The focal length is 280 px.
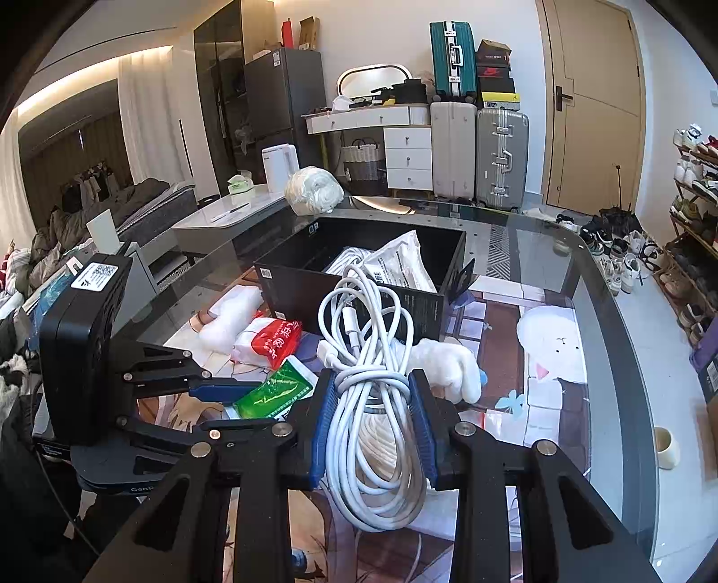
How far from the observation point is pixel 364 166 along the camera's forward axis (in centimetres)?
193.6

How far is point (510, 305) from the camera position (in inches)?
11.02

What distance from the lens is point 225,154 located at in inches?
91.69

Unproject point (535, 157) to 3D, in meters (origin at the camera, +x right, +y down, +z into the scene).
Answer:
(1.299, -1.229, 1.660)

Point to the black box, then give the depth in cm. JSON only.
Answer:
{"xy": [299, 285], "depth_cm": 23.3}

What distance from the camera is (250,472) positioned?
57 millimetres

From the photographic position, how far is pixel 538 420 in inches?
6.83

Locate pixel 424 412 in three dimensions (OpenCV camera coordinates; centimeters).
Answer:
(1.8, 3.4, 8.8)

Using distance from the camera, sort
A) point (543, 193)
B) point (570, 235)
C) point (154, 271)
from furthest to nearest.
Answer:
point (543, 193) > point (154, 271) > point (570, 235)

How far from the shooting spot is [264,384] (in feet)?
0.635

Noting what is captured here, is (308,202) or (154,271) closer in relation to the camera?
(308,202)

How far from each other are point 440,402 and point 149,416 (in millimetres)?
268

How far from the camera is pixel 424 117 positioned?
1507 mm

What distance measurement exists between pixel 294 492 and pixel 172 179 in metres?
4.003

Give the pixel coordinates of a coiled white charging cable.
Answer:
(368,341)

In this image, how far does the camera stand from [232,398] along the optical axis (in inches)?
7.21

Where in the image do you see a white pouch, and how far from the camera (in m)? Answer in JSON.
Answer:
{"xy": [400, 269], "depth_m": 0.259}

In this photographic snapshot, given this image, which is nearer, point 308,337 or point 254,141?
point 308,337

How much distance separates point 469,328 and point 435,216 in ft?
1.128

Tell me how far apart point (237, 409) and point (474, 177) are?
6.282 feet
